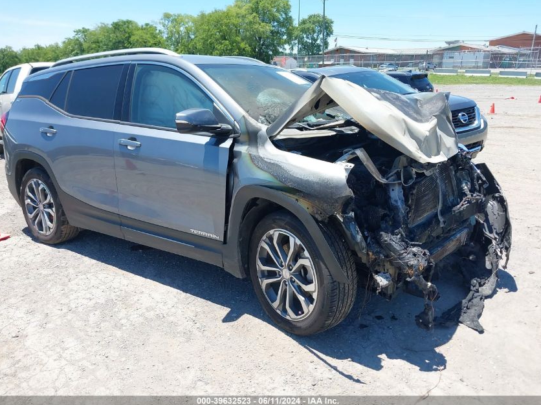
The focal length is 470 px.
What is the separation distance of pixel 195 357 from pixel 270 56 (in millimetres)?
73743

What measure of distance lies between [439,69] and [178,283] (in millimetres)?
53974

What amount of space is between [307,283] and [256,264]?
48 centimetres

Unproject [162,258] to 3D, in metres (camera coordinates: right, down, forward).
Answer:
(-1.18, 0.61, 5.09)

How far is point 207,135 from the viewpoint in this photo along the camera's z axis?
12.5ft

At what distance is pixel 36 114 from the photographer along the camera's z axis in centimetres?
529

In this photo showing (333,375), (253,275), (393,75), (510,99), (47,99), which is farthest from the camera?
(510,99)

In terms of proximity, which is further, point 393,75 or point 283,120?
point 393,75

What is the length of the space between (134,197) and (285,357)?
2052 millimetres

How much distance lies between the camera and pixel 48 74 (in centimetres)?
539

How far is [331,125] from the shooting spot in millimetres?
4078

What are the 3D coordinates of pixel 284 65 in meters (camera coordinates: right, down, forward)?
(1.31, -12.92, 43.87)

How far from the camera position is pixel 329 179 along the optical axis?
3033mm

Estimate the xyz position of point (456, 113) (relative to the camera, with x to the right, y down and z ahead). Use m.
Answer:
(3.21, -1.54, 8.04)

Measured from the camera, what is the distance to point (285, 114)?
3459mm

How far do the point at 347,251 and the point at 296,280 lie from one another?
48 centimetres

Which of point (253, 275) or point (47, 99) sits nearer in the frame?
point (253, 275)

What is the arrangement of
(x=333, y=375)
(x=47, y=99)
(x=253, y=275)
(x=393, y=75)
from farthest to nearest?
1. (x=393, y=75)
2. (x=47, y=99)
3. (x=253, y=275)
4. (x=333, y=375)

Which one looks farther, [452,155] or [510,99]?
[510,99]

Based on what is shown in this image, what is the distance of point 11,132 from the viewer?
552cm

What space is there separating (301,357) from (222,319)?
820 millimetres

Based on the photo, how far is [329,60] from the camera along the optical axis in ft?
217

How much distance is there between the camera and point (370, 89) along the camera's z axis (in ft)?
12.5
